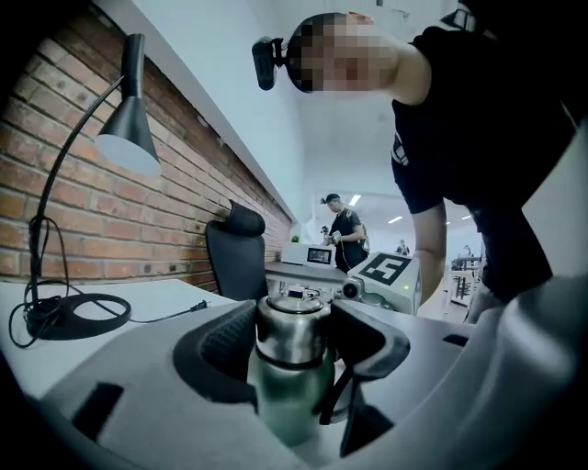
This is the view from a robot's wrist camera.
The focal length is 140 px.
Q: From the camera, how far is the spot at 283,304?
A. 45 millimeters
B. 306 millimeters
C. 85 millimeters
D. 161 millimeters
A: C
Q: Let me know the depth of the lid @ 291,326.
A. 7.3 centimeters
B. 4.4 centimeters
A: A
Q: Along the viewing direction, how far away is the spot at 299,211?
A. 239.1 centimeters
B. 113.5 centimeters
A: A
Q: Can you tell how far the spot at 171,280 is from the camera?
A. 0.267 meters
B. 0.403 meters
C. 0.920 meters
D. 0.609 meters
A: B
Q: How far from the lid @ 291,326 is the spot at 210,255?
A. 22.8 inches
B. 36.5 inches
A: A
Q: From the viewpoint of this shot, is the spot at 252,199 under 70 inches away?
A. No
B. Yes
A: B
